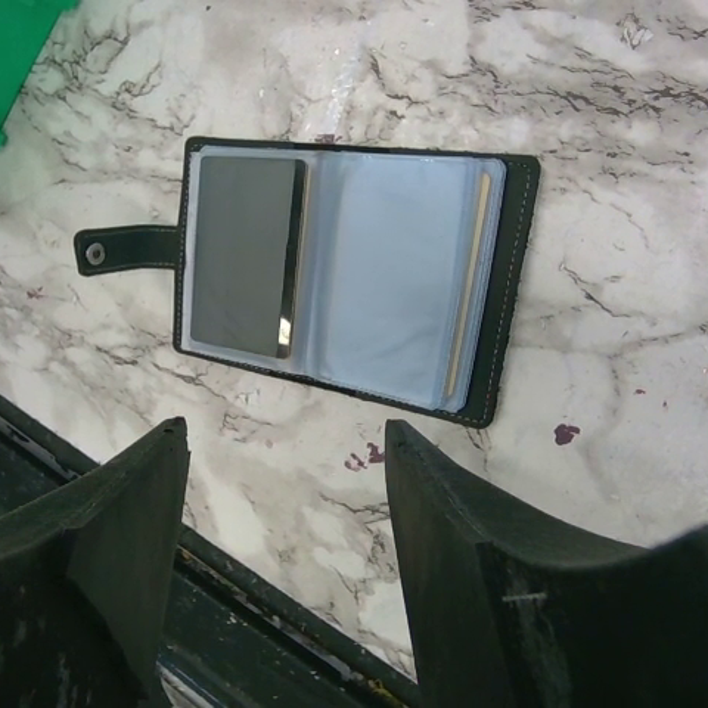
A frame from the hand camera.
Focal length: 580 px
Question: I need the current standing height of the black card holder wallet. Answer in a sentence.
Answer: The black card holder wallet rises 0.033 m from the tabletop.

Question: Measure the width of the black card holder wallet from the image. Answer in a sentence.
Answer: From the image, the width of the black card holder wallet is estimated at 0.101 m.

